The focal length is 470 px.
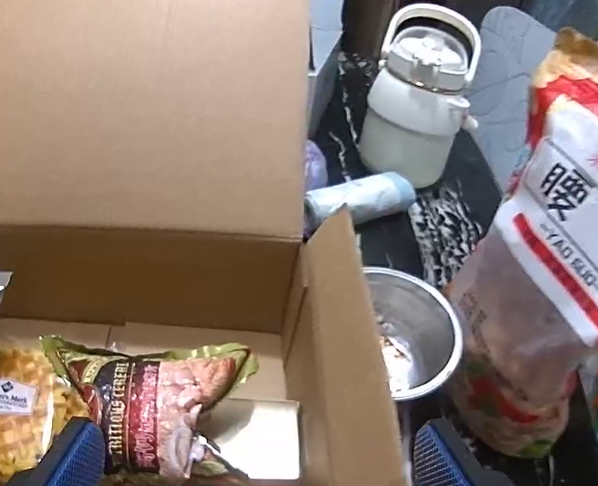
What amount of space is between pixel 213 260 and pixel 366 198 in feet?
0.629

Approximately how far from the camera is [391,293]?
309 mm

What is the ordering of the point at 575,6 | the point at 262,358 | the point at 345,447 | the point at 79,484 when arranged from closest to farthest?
the point at 79,484
the point at 345,447
the point at 262,358
the point at 575,6

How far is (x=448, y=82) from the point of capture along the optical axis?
16.06 inches

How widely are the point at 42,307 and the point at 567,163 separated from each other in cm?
33.0

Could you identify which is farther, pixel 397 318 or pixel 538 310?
pixel 397 318

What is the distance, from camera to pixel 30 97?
0.240m

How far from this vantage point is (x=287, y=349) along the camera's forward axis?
0.288 m

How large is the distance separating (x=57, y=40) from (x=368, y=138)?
0.321 m

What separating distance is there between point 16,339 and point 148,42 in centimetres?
21.4

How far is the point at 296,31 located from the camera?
0.268 m

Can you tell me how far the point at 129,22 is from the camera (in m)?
0.253

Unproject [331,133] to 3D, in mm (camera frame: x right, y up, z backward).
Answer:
(41, 135, -560)

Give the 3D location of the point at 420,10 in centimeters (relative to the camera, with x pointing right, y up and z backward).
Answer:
(12.8, 24.3, -42.9)

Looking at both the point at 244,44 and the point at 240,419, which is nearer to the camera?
the point at 240,419

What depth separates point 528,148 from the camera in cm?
24.6

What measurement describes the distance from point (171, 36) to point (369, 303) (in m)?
0.196

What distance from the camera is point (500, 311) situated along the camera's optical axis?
0.240 meters

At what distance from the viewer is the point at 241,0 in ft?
0.868

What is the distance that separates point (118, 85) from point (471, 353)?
0.262 m

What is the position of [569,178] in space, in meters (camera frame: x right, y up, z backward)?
(0.141, 0.037, -0.211)

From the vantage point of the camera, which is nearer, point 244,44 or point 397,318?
point 244,44

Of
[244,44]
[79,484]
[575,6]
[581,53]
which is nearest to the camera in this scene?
[79,484]
